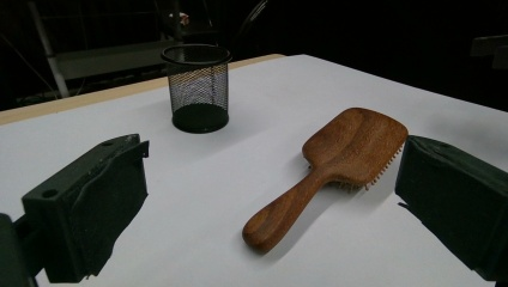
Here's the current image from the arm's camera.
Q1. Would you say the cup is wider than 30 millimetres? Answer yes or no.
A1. Yes.

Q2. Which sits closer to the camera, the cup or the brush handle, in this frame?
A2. The brush handle.

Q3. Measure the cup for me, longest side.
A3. ~127 millimetres.

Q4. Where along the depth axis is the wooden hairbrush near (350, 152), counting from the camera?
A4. ~268 millimetres.

